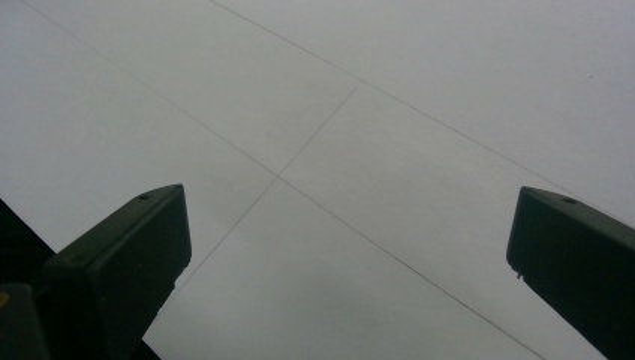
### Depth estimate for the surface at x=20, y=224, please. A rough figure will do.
It's 189 mm away.

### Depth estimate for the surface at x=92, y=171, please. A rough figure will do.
It's 202 mm away.

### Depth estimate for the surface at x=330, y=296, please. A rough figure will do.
It's 170 mm away.

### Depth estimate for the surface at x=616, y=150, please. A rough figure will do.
It's 202 mm away.

